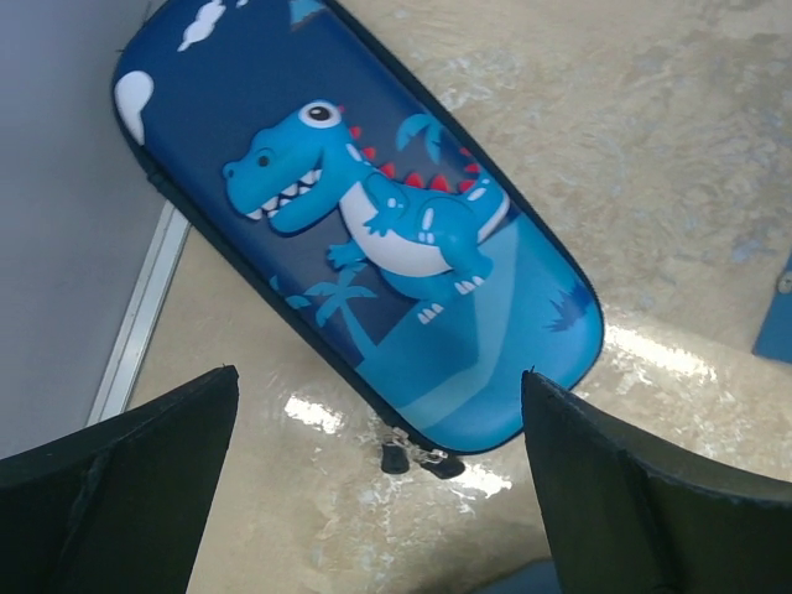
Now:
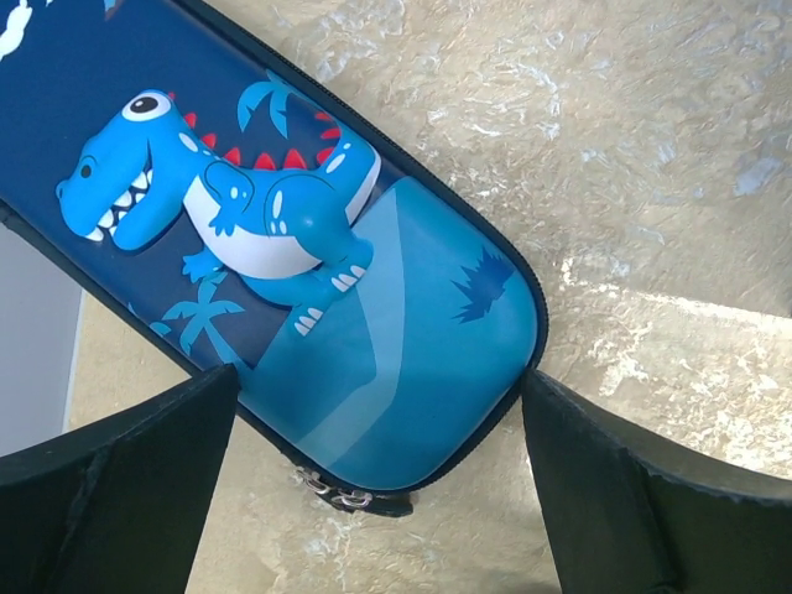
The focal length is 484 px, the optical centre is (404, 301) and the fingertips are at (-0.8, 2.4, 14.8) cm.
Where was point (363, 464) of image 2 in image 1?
[455, 429]
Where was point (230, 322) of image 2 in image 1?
[363, 305]
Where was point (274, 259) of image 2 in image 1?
[414, 261]
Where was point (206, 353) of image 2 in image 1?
[338, 327]
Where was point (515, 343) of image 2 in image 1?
[585, 351]
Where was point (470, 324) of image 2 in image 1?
[557, 334]
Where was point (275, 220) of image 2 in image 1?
[424, 231]
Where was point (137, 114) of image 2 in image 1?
[314, 120]
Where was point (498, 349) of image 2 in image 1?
[573, 354]
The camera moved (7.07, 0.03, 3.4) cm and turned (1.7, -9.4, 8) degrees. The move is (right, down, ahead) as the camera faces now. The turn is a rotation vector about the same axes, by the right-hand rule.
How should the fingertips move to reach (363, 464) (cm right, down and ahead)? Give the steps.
Same point in image 1: (455, 429)
Lens distortion: small
With the camera's turn undone = (455, 429) rotated by (-1.7, 9.4, -8) degrees = (557, 435)
Disparity in x = 557 − 363 = 194 px
Pixels from centre = 557 − 404 = 153 px
Depth = (focal length × move right − pixels from centre × move ahead) ÷ disparity = (484 × 7.07 − 153 × 3.4) ÷ 194 = (3421.88 − 520.2) ÷ 194 = 2901.68 ÷ 194 = 15.0 cm
Right of the camera = (x − centre x) × depth ÷ focal length = (363 − 404) × 15.0 ÷ 484 = -1.3 cm
Down from the camera = (y − centre y) × depth ÷ focal length = (464 − 301) × 15.0 ÷ 484 = 5.1 cm
Offset = (right, down, depth) − fingertips = (-1.3, 5.1, 15.0) − (-0.8, 2.4, 14.8) = (-0.5, 2.7, 0.2) cm
Would the fingertips close on that exact spot? maybe
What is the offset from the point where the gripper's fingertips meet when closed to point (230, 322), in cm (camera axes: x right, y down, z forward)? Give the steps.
Same point in image 1: (363, 305)
Lens distortion: small
With the camera's turn undone = (363, 305) rotated by (-1.7, 9.4, -8) degrees = (444, 319)
Disparity in x = 444 − 230 = 214 px
Pixels from centre = 444 − 404 = 40 px
Depth = (focal length × move right − pixels from centre × move ahead) ÷ disparity = (484 × 7.07 − 40 × 3.4) ÷ 214 = (3421.88 − 136) ÷ 214 = 3285.88 ÷ 214 = 15.4 cm
Right of the camera = (x − centre x) × depth ÷ focal length = (230 − 404) × 15.4 ÷ 484 = -5.5 cm
Down from the camera = (y − centre y) × depth ÷ focal length = (322 − 301) × 15.4 ÷ 484 = 0.7 cm
Offset = (right, down, depth) − fingertips = (-5.5, 0.7, 15.4) − (-0.8, 2.4, 14.8) = (-4.7, -1.7, 0.6) cm
Would the fingertips close on that exact spot? no
